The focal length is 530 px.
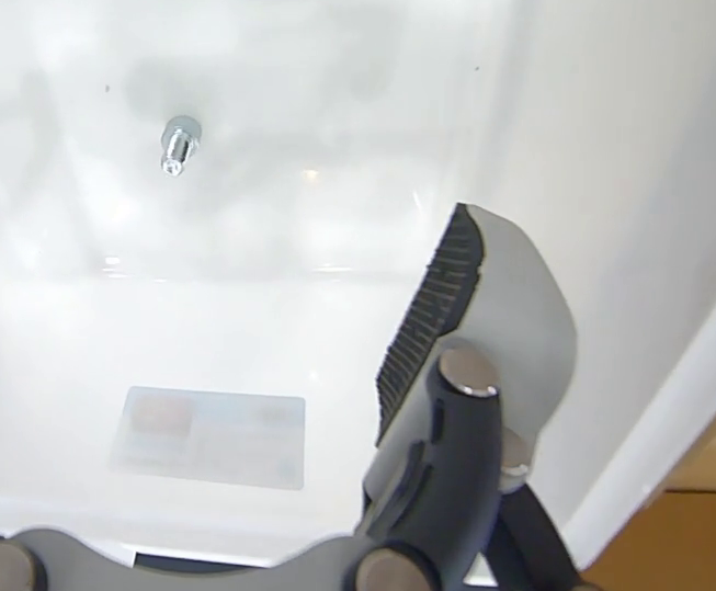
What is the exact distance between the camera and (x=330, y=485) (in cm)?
16.0

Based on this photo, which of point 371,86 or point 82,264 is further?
point 82,264

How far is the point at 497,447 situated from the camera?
0.085m

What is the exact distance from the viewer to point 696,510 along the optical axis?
32.4cm

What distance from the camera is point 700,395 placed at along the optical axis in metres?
0.101

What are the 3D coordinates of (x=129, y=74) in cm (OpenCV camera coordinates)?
(-6.8, -6.7, 14.3)

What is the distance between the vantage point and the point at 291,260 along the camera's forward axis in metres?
0.207

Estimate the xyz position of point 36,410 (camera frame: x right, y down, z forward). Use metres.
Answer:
(-0.111, 0.042, 0.167)

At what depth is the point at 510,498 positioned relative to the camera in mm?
98

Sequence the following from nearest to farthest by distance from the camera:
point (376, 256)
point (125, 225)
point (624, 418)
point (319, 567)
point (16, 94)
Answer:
1. point (319, 567)
2. point (624, 418)
3. point (16, 94)
4. point (125, 225)
5. point (376, 256)

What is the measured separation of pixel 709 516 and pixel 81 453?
31.6cm

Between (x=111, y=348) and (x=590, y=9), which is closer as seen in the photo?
(x=590, y=9)

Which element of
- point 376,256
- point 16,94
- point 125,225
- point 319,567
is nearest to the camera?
point 319,567

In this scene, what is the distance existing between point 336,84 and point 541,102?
6.1cm

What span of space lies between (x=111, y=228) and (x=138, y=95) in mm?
59

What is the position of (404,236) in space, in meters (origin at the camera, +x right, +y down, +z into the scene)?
(0.015, -0.021, 0.203)

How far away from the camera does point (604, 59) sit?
0.161 m

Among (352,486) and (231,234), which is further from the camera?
(231,234)

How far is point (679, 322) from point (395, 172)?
101mm

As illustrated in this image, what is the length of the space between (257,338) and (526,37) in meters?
0.148

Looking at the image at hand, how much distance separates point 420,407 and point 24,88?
14.9 centimetres

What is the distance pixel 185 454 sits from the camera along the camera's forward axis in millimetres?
160

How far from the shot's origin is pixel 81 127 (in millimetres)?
154
